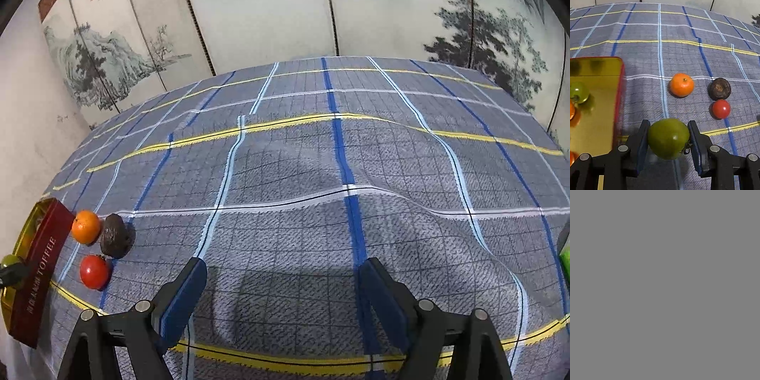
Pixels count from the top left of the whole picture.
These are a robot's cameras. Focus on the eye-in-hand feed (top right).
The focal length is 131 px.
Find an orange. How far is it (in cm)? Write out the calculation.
Position in the image: (682, 84)
Opposite edges: (671, 79), (691, 92)
Apparent size = sqrt((691 - 671)^2 + (92 - 79)^2) = 24 px
Physical size: about 3.8 cm
Distance from the camera = focal length * physical size / apparent size = 131 * 3.8 / 24 = 20.7 cm
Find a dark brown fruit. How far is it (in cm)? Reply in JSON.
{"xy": [719, 88], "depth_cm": 21.7}
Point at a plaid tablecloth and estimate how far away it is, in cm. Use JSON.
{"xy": [742, 64], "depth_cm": 30.0}
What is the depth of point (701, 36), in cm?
35.2
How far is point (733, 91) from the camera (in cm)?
24.6
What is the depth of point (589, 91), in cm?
18.8
